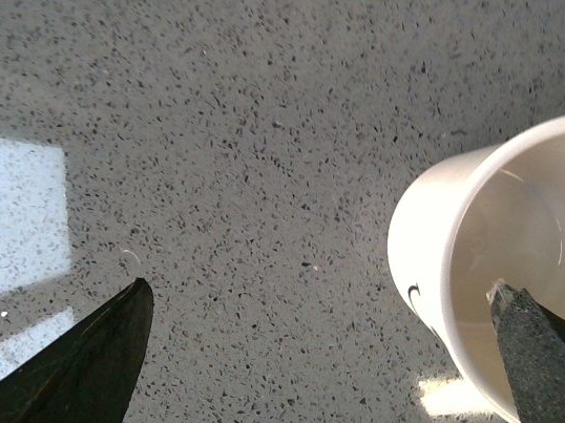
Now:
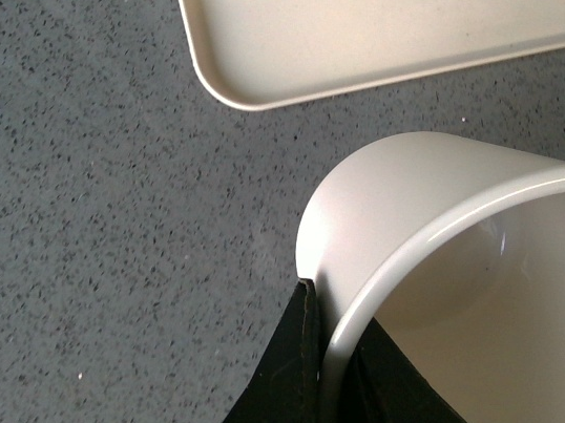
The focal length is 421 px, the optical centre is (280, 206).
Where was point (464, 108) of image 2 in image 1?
out of view
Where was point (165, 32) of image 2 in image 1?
out of view
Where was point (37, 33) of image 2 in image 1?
out of view
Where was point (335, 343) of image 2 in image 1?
on the gripper
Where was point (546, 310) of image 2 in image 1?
out of view
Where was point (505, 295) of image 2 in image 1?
out of view
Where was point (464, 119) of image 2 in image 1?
out of view
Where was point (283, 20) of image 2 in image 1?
out of view
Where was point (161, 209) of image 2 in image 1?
out of view
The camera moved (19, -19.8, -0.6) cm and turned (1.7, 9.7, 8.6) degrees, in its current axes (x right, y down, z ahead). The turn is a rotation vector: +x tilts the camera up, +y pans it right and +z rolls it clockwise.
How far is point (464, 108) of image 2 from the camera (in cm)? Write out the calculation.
Match in image 1: out of view, so can't triangulate
Depth ~ 26.1 cm
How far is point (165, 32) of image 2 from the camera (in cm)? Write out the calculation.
Match in image 1: out of view, so can't triangulate
Depth ~ 24.2 cm
